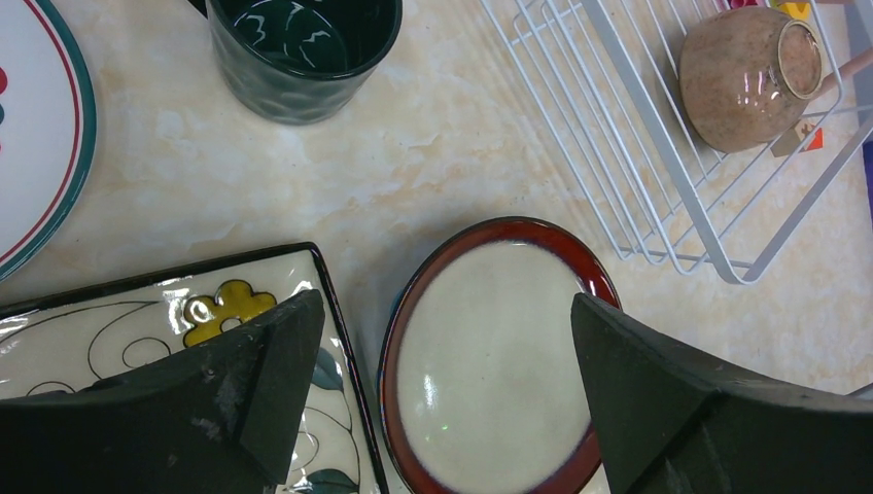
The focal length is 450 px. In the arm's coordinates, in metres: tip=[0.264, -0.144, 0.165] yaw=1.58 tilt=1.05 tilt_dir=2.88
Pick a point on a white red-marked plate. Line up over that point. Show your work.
White red-marked plate: at (36, 135)
Going straight down, the gripper lands at: (341, 302)
Error right in the picture ≈ -0.155 m
Error up in the picture ≈ 0.079 m
Picture right, in the arm's axes = (cos(yaw), sin(yaw)) = (cos(1.58), sin(1.58)) = (-0.009, 1.000)
Picture up, in the arm's axes = (-sin(yaw), cos(yaw)) = (-1.000, -0.009)
Move = error right × picture right + error up × picture up = -0.155 × (-0.009, 1.000) + 0.079 × (-1.000, -0.009) = (-0.078, -0.156) m
Target = tip + move = (0.264, -0.144) + (-0.078, -0.156) = (0.186, -0.300) m
Length of the move = √((-0.078)² + (-0.156)²) = 0.174 m
Lined up already (within 0.02 m)? 0.174 ≥ 0.02, so no
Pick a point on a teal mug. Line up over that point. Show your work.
Teal mug: at (303, 46)
Going straight down, the gripper lands at: (341, 302)
Error right in the picture ≈ -0.034 m
Error up in the picture ≈ 0.158 m
Picture right, in the arm's axes = (cos(yaw), sin(yaw)) = (cos(1.58), sin(1.58)) = (-0.009, 1.000)
Picture up, in the arm's axes = (-sin(yaw), cos(yaw)) = (-1.000, -0.009)
Move = error right × picture right + error up × picture up = -0.034 × (-0.009, 1.000) + 0.158 × (-1.000, -0.009) = (-0.158, -0.035) m
Target = tip + move = (0.264, -0.144) + (-0.158, -0.035) = (0.106, -0.179) m
Length of the move = √((-0.158)² + (-0.035)²) = 0.162 m
Lined up already (within 0.02 m)? 0.162 ≥ 0.02, so no
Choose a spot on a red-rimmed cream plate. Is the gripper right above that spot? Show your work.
Red-rimmed cream plate: at (495, 360)
Going straight down, the gripper lands at: (341, 302)
Error right in the picture ≈ 0.099 m
Error up in the picture ≈ -0.039 m
Picture right, in the arm's axes = (cos(yaw), sin(yaw)) = (cos(1.58), sin(1.58)) = (-0.009, 1.000)
Picture up, in the arm's axes = (-sin(yaw), cos(yaw)) = (-1.000, -0.009)
Move = error right × picture right + error up × picture up = 0.099 × (-0.009, 1.000) + (-0.039) × (-1.000, -0.009) = (0.038, 0.099) m
Target = tip + move = (0.264, -0.144) + (0.038, 0.099) = (0.302, -0.045) m
Length of the move = √(0.038² + 0.099²) = 0.106 m
Lined up (within 0.02 m)? 0.106 ≥ 0.02, so no
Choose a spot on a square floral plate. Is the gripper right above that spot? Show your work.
Square floral plate: at (155, 320)
Going straight down, the gripper lands at: (341, 302)
Error right in the picture ≈ -0.100 m
Error up in the picture ≈ -0.010 m
Picture right, in the arm's axes = (cos(yaw), sin(yaw)) = (cos(1.58), sin(1.58)) = (-0.009, 1.000)
Picture up, in the arm's axes = (-sin(yaw), cos(yaw)) = (-1.000, -0.009)
Move = error right × picture right + error up × picture up = -0.100 × (-0.009, 1.000) + (-0.010) × (-1.000, -0.009) = (0.011, -0.100) m
Target = tip + move = (0.264, -0.144) + (0.011, -0.100) = (0.275, -0.244) m
Length of the move = √(0.011² + (-0.100)²) = 0.101 m
Lined up (within 0.02 m)? 0.101 ≥ 0.02, so no
